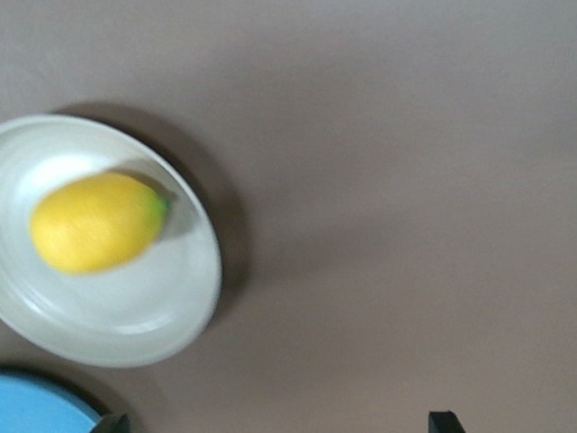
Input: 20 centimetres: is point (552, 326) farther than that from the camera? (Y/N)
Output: Y
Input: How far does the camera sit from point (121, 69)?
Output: 34.5 centimetres
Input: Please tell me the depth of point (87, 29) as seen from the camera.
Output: 33.8 centimetres
